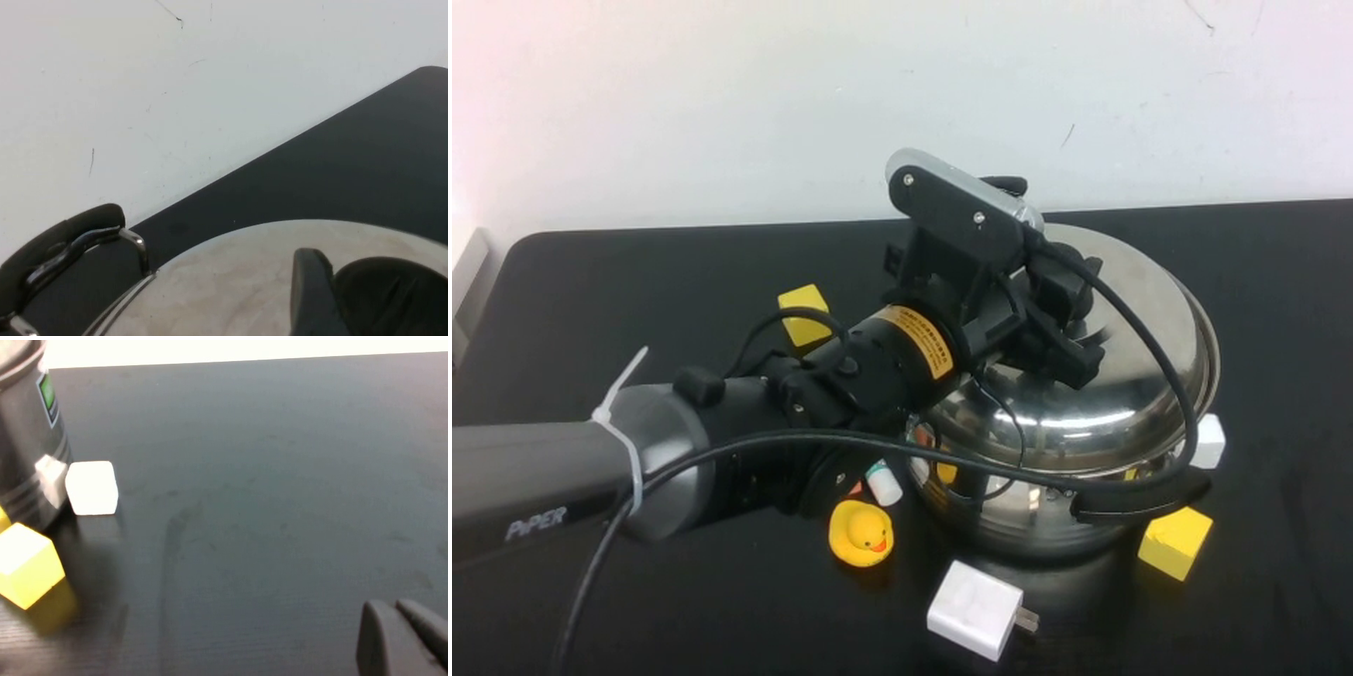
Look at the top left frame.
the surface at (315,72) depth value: 58.4 cm
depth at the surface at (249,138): 54.6 cm
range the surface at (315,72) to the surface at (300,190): 17.7 cm
